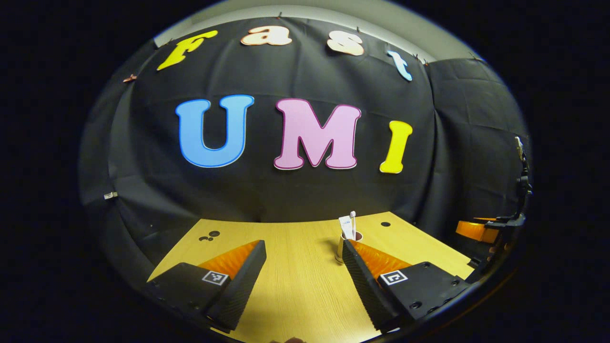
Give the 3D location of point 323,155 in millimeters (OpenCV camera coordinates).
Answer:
(75, -92, 608)

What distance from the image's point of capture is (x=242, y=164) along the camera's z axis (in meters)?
0.560

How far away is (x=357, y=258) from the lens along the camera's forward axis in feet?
0.339

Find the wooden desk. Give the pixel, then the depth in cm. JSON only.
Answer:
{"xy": [295, 276], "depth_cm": 37.7}

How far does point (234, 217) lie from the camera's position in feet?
2.151

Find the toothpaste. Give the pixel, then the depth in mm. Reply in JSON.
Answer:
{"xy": [346, 227], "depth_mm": 502}

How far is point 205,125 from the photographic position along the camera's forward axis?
46.7cm

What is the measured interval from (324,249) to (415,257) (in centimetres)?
40.6

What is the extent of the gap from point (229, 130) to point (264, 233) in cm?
50.8

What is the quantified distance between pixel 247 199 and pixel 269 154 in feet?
0.826

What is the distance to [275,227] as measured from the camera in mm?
677

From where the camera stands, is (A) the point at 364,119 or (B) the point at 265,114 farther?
(A) the point at 364,119

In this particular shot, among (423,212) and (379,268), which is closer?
(379,268)

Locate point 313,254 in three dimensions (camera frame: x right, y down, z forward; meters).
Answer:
(0.034, 0.335, 0.499)

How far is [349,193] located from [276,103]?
554 mm

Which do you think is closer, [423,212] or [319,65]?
[319,65]

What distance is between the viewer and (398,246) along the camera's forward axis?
51.9cm

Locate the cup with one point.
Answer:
[340, 247]

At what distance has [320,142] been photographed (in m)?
0.585

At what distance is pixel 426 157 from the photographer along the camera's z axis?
2.391ft
